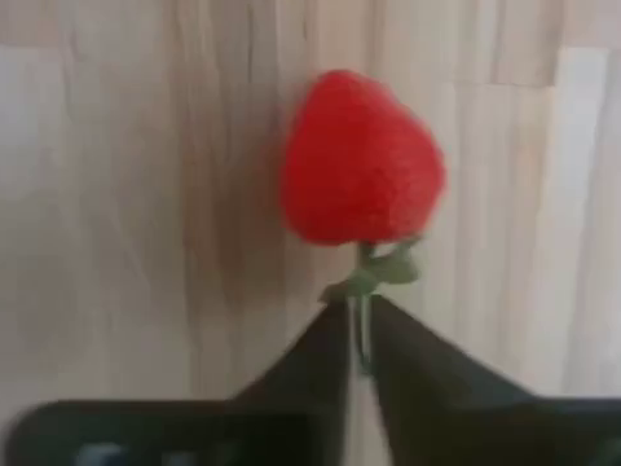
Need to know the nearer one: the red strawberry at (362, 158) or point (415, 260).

the red strawberry at (362, 158)

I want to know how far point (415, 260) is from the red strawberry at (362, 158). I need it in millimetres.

52 millimetres

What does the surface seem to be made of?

It seems to be made of wood.

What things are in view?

A red strawberry-like object with a green stem, a striped surface and dark gripper parts.

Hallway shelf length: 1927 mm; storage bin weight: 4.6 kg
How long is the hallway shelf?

The hallway shelf is 1927 mm long.

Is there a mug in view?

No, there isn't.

